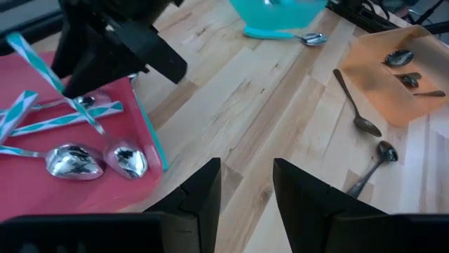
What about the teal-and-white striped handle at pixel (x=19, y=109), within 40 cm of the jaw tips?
yes
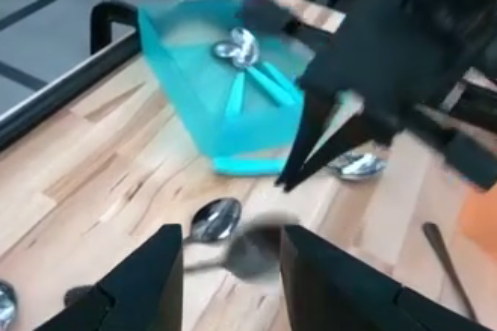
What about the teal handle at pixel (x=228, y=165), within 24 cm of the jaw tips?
no
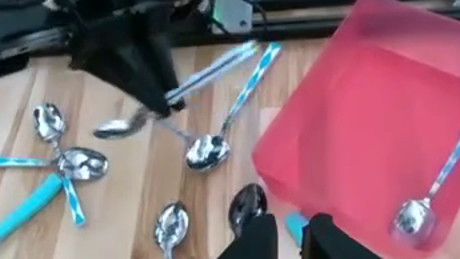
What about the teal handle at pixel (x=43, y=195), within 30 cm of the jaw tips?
no
